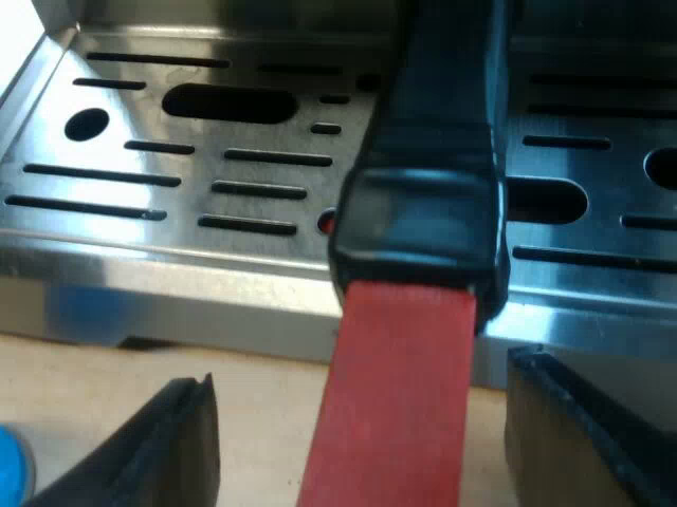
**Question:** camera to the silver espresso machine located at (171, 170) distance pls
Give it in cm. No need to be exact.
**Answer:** 25

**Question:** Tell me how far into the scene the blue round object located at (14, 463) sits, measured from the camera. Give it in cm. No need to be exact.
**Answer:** 24

